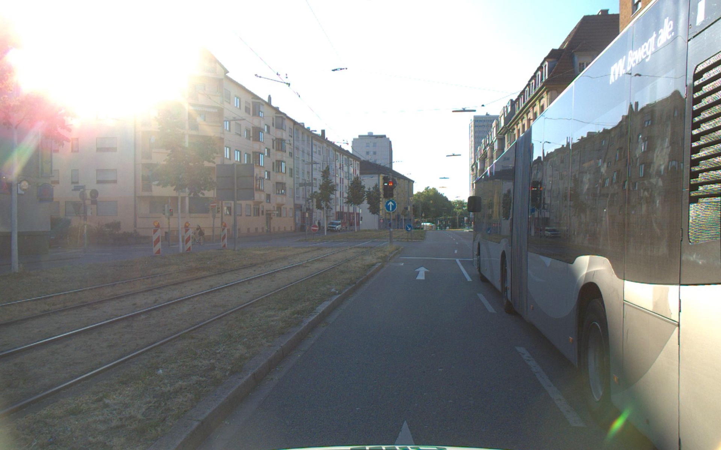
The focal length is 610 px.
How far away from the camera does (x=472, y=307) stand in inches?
436

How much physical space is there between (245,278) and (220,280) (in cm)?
72

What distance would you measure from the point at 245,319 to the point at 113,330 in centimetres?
178

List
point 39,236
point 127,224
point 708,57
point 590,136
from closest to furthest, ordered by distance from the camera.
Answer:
1. point 708,57
2. point 590,136
3. point 39,236
4. point 127,224

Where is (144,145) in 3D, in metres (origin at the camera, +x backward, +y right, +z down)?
(-55.86, -20.41, -6.67)

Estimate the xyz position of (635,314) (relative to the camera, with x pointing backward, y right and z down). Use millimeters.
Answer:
(-3936, 1747, 578)

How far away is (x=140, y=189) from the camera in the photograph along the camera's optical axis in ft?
178

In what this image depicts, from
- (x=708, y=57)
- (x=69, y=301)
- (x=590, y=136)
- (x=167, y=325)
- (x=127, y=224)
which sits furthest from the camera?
(x=127, y=224)

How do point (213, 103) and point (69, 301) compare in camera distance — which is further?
point (213, 103)

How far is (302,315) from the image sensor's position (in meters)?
8.68

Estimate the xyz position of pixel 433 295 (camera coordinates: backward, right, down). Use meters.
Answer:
(-12.80, 1.41, 1.49)

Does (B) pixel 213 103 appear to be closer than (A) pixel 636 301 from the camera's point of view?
No

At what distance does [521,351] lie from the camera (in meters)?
7.32

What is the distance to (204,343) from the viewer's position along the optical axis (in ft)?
23.0

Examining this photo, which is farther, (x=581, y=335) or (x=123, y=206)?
(x=123, y=206)

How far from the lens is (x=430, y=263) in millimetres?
23417

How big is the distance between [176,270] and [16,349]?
1218 cm

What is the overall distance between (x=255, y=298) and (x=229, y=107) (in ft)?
178

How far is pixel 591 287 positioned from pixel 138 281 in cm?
1318

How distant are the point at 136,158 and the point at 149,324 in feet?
163

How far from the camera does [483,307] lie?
11.1 metres

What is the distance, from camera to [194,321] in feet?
29.9

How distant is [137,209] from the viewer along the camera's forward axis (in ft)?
181
